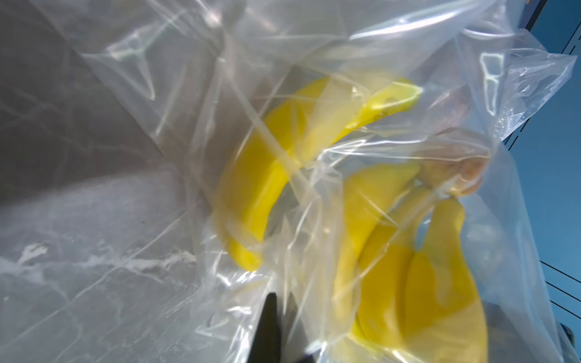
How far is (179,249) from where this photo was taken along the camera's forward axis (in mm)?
135

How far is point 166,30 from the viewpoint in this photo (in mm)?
80

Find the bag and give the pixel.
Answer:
(317, 43)

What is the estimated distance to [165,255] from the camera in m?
0.129

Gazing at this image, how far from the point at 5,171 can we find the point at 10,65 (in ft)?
0.093

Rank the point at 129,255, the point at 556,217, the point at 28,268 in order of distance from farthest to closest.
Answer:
1. the point at 556,217
2. the point at 129,255
3. the point at 28,268

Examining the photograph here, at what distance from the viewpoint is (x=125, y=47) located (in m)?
0.074

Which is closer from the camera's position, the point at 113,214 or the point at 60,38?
the point at 60,38

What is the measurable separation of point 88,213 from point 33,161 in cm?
2.5

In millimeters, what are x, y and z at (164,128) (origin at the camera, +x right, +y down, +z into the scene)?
(-50, -20, 96)

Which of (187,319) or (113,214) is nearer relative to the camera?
(113,214)

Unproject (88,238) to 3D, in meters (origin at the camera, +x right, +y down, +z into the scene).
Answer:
(-0.078, 0.020, 0.094)

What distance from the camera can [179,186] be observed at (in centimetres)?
11.5

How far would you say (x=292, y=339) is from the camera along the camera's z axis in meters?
0.073

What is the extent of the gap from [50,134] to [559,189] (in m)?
0.809

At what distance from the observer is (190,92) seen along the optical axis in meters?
0.096

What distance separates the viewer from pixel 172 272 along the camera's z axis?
140 millimetres

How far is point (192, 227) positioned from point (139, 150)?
0.054m
